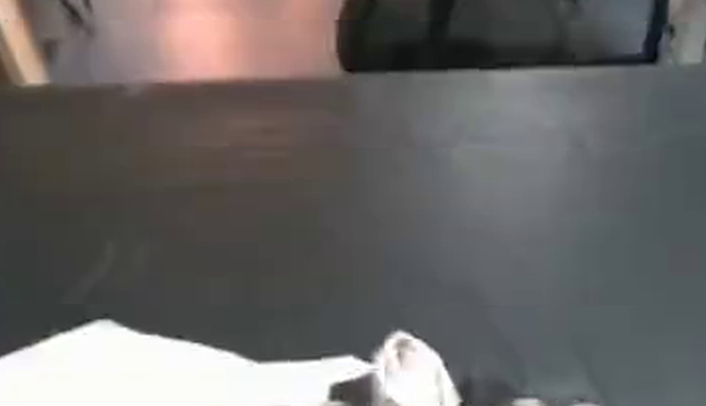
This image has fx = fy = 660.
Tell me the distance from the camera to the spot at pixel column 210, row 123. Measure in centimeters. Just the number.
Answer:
43.6
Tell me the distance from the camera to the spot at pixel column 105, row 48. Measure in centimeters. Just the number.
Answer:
308.1
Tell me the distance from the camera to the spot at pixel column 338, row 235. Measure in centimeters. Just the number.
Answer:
32.3
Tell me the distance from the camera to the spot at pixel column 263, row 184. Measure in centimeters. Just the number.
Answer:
36.7
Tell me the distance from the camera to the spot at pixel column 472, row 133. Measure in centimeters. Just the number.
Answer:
39.7
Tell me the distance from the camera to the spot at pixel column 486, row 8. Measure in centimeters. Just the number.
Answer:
147.2
